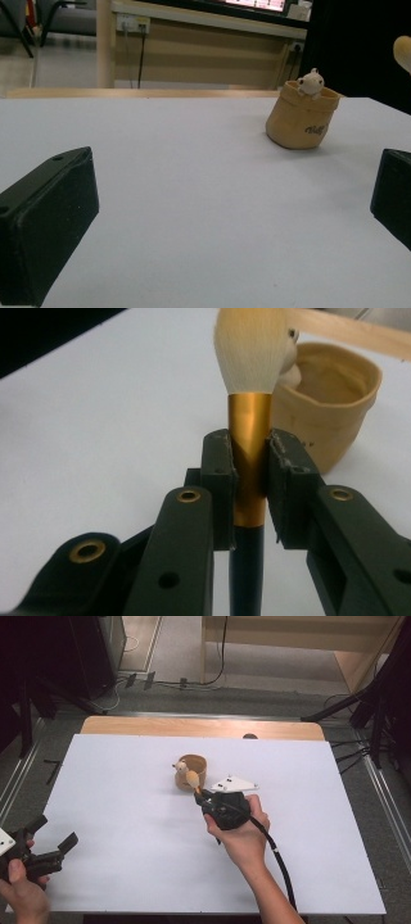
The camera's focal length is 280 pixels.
more remote of the spot at pixel (226, 571) and the ferrule @ (249, 453) = spot at pixel (226, 571)
camera depth of the spot at pixel (280, 347) (cm) = 8.2
camera range to the spot at pixel (208, 397) (cm) = 30.3
farther from lens, the spot at pixel (71, 462) or the spot at pixel (258, 327) = spot at pixel (71, 462)
the ferrule @ (249, 453) / the spot at pixel (258, 327) distance (cm) = 3.8
the spot at pixel (41, 564) camera depth (cm) = 21.6
